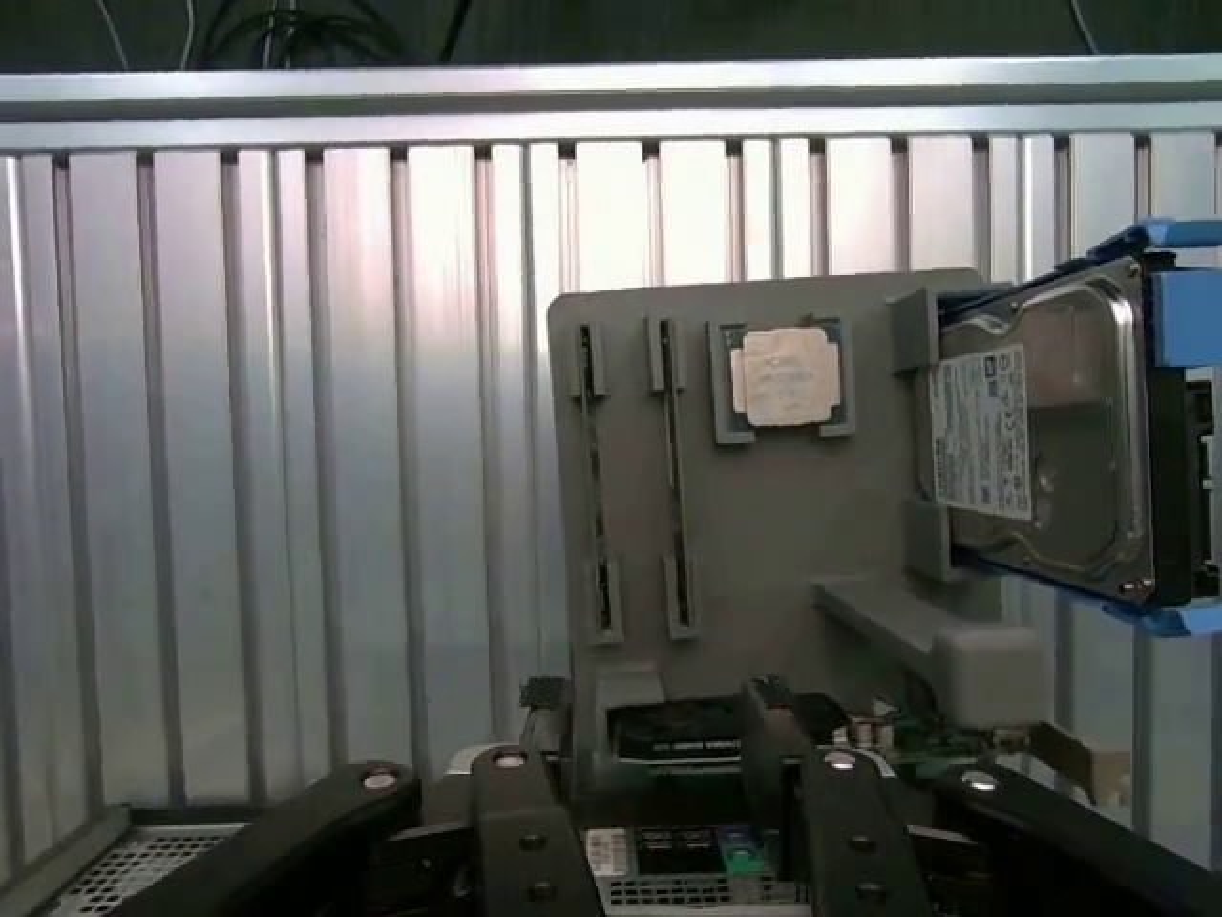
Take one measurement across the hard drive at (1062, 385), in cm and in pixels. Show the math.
True size ≈ 10.2 cm
Edge pixels: (1057, 275), (1073, 588)
Apparent size = √((1073 − 1057)² + (588 − 275)²) = 313 px
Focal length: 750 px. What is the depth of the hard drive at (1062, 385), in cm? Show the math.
Depth = focal length × true size / apparent size = 750 × 10.2 / 313 = 24.4 cm
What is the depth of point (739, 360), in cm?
34.0
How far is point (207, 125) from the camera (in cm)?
35.3
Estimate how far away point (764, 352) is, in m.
0.339
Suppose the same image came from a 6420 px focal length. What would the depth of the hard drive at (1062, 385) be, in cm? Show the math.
Depth = focal length × true size / apparent size = 6420 × 10.2 / 313 = 209.2 cm
